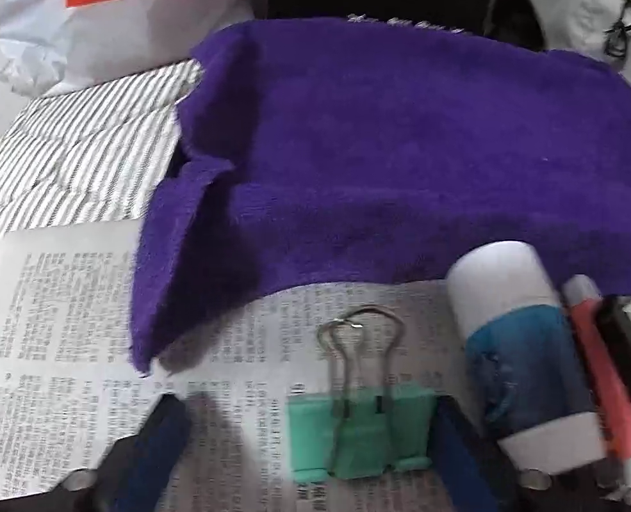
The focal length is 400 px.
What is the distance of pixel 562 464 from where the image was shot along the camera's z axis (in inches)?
3.02

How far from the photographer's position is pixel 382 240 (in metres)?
0.14

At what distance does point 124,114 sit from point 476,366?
0.867 feet

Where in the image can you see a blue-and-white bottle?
[523, 360]

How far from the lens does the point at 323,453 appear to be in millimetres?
99

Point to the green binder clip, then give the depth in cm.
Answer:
[360,429], 10.0 cm

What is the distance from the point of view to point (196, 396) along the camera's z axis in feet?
0.39

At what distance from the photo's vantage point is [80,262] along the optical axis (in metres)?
0.15

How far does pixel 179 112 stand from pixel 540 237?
0.16m

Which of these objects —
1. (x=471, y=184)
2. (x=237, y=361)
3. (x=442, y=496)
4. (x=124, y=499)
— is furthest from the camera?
(x=471, y=184)

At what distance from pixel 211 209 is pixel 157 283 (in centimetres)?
2.9

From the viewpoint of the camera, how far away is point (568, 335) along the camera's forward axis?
0.10 meters

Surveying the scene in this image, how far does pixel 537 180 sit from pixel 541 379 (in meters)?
0.14

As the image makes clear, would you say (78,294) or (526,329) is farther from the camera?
(78,294)

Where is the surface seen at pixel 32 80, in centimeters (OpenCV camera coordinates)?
(-24.7, -16.4, 25.7)

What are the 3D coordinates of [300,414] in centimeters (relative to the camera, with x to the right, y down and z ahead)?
(-0.4, 4.3, 10.0)

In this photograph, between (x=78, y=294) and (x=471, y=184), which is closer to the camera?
(x=78, y=294)

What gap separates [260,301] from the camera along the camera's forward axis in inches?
5.66

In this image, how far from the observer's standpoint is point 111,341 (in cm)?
12.9
